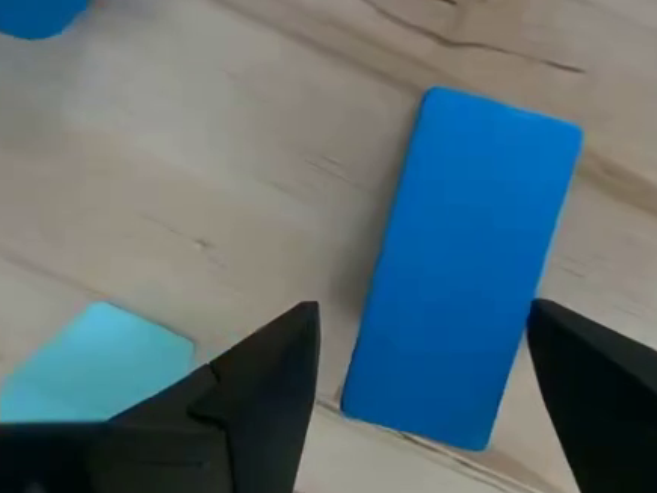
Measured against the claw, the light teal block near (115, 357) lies left.
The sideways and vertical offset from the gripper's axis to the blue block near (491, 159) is 8 mm right and 38 mm up.
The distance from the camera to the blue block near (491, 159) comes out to 88 mm.
